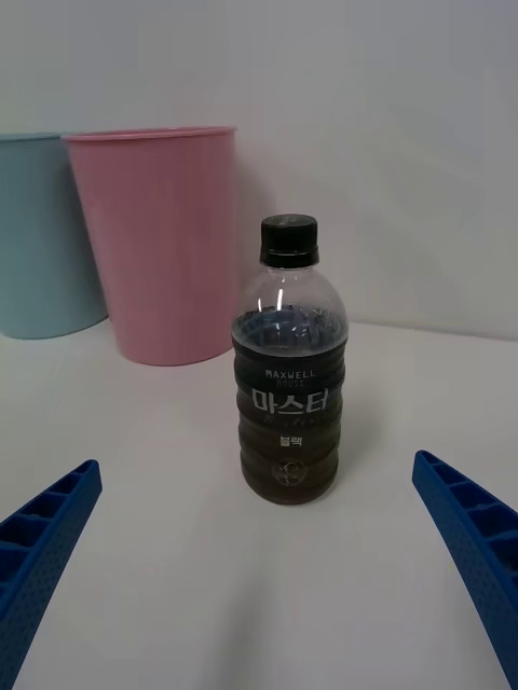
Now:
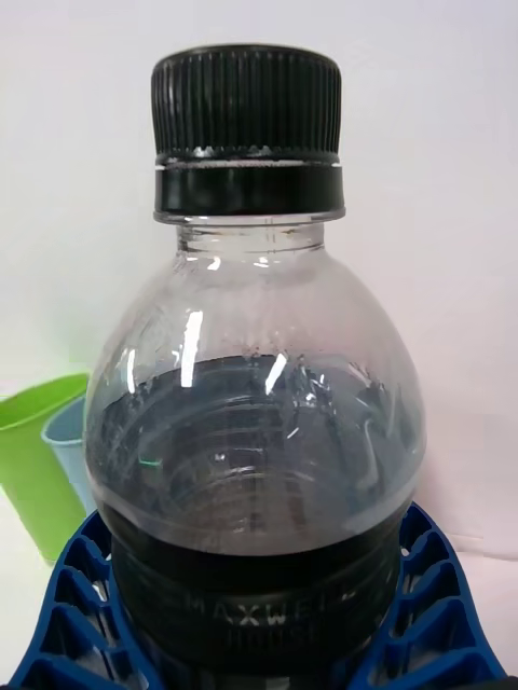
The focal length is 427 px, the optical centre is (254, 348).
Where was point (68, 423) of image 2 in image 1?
out of view
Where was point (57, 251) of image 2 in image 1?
out of view
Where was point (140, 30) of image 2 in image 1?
out of view
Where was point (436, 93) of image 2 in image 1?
out of view
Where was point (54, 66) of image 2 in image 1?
out of view
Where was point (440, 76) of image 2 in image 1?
out of view
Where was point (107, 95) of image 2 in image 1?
out of view
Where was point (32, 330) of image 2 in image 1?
out of view
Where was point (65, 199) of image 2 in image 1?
out of view
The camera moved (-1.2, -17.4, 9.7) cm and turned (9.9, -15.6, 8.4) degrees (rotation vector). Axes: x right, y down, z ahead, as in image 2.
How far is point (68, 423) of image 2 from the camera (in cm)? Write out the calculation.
In image 1: out of view, so can't triangulate
Depth ≈ 48.6 cm
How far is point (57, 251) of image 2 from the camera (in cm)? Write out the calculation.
In image 1: out of view, so can't triangulate
Depth ≈ 55.7 cm
